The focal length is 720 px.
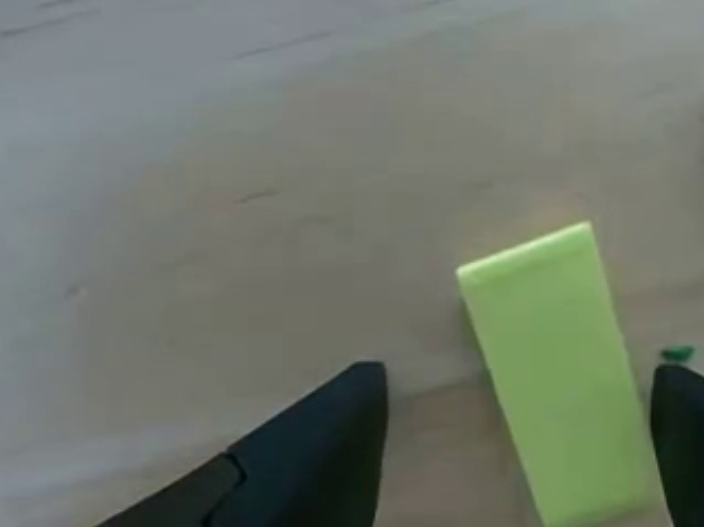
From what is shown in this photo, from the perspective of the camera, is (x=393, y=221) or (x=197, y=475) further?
(x=393, y=221)

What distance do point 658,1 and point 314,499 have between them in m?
0.07

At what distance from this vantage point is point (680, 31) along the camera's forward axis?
0.09m

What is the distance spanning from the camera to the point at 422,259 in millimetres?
97

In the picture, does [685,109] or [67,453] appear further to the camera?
[67,453]

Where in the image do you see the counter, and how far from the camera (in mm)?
(87, 140), 98 mm

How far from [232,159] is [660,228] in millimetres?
58

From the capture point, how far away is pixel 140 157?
9.8 cm

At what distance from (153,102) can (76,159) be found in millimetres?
13

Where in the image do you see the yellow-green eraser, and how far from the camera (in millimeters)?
(563, 380), 97 millimeters

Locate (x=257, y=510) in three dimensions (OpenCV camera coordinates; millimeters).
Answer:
(-8, 22, 65)

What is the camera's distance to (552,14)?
8.7 centimetres

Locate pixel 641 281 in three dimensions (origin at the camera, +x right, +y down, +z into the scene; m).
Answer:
(0.040, 0.002, 0.095)

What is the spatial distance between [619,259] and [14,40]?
0.08m

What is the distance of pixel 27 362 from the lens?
0.11 metres

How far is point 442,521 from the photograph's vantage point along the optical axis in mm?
108

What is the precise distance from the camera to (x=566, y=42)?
0.289 ft

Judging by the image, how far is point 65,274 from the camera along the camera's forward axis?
0.10 metres
